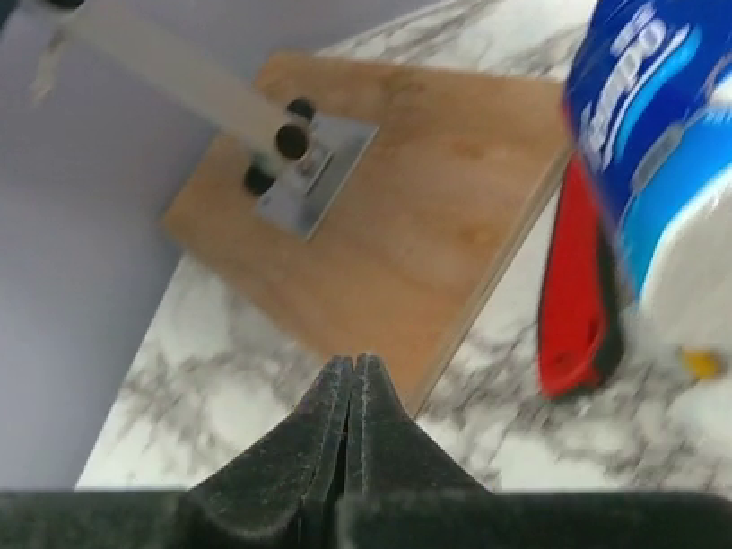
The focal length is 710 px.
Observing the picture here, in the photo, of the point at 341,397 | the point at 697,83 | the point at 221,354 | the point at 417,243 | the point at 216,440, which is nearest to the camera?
the point at 341,397

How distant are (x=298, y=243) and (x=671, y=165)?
0.343 m

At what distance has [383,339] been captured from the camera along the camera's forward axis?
0.419 meters

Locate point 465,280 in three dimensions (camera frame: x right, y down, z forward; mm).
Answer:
(56, 4, 396)

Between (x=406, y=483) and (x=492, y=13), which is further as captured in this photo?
(x=492, y=13)

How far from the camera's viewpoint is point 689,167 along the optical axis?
21.6cm

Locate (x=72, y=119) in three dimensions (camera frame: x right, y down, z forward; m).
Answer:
(-0.277, -0.147, 0.672)

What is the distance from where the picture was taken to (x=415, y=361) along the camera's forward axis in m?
0.393

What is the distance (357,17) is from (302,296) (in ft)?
0.979

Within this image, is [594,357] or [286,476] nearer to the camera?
[286,476]

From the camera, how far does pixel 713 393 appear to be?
285 millimetres

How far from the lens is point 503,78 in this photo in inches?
18.14

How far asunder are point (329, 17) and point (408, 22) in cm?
9.4

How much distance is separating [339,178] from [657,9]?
31.1 centimetres

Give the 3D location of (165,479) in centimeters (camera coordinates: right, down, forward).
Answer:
(-15.0, 15.4, 53.0)

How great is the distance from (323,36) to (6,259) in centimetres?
36.1

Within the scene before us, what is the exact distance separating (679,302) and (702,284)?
1.0 cm

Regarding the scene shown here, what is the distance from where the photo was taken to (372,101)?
560 mm

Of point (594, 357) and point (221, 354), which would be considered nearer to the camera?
point (594, 357)

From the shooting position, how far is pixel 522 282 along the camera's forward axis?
1.255 ft

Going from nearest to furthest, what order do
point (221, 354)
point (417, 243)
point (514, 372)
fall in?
point (514, 372), point (417, 243), point (221, 354)

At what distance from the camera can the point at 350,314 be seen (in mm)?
451

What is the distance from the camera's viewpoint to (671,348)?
0.306 metres
